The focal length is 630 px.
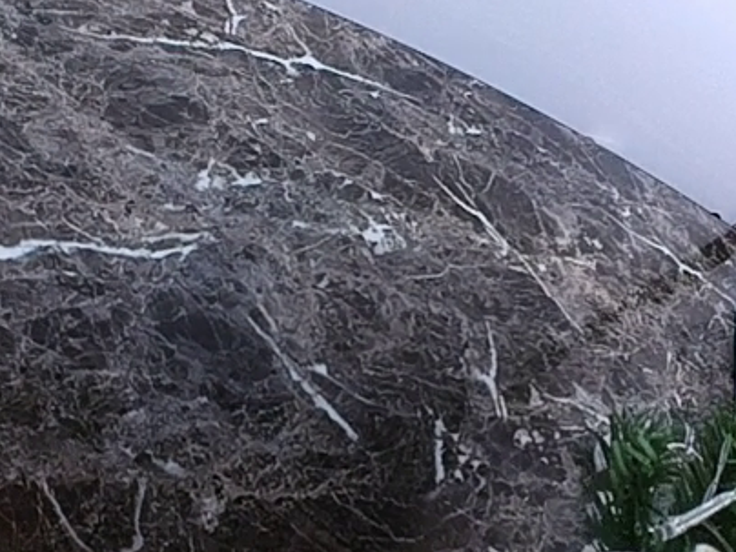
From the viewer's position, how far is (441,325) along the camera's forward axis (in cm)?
39.4

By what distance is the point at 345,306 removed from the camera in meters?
0.360

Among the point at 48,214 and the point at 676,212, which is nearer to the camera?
the point at 48,214

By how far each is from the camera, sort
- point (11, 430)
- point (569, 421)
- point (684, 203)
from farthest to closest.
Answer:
point (684, 203)
point (569, 421)
point (11, 430)

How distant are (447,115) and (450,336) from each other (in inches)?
8.96

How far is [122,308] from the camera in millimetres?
284

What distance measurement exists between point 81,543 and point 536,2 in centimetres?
58.3

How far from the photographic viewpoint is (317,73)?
0.463 meters

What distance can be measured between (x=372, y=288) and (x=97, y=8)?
0.270 m

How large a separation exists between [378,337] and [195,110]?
182 mm

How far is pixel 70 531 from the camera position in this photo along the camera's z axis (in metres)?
0.218

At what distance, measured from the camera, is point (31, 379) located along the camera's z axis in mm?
242

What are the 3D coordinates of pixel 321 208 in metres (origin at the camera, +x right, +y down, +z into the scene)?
(-0.029, -0.042, 0.389)

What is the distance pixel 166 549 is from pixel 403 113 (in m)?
0.376

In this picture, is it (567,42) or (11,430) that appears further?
(567,42)

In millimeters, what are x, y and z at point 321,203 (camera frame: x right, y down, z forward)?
(-29, -46, 392)

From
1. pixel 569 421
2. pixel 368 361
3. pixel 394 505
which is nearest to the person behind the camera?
pixel 394 505

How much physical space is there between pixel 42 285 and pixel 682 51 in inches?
26.25

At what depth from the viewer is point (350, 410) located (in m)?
0.324

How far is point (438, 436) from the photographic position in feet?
1.131

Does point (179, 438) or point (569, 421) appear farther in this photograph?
point (569, 421)

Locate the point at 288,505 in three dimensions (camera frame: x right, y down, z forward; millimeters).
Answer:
(-38, 106, 277)

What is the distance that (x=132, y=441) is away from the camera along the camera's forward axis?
253mm
